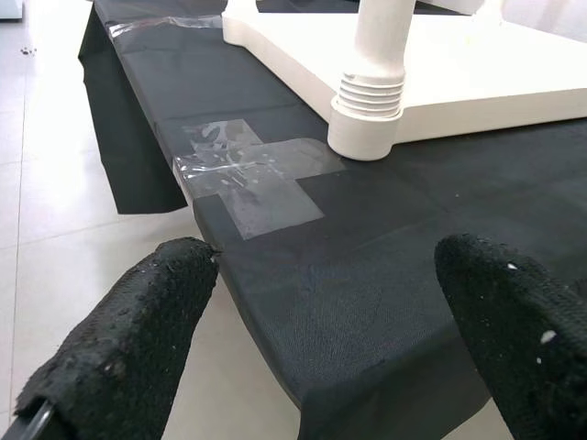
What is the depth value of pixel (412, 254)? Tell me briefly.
0.218 metres.
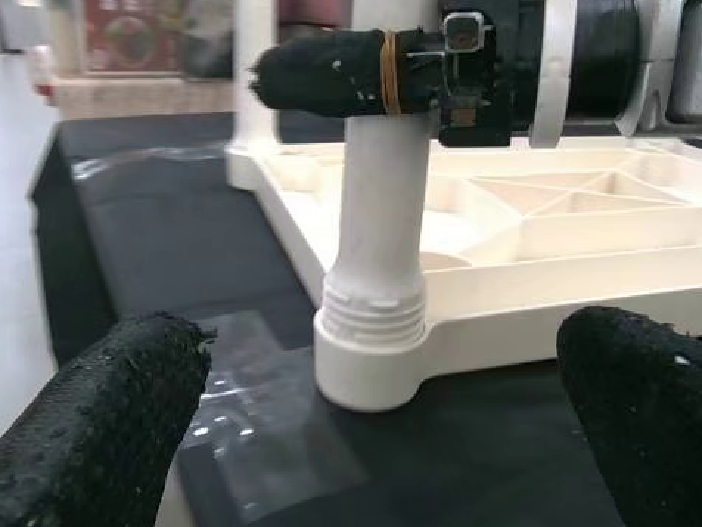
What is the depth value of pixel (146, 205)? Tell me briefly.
0.527 metres.
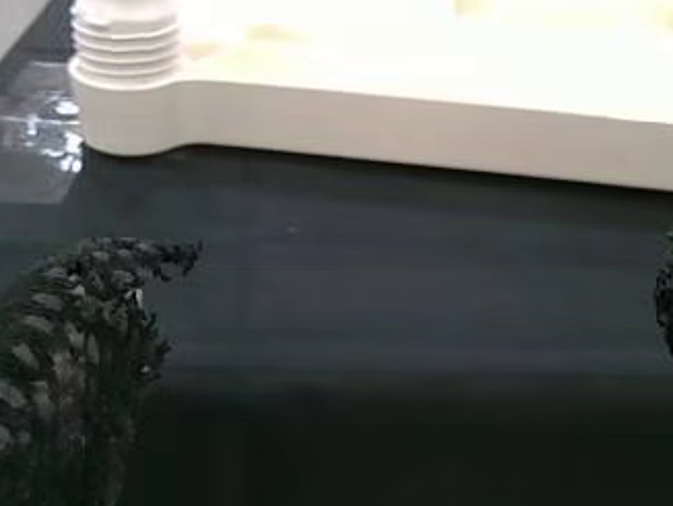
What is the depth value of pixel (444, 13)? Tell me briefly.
0.577 metres.
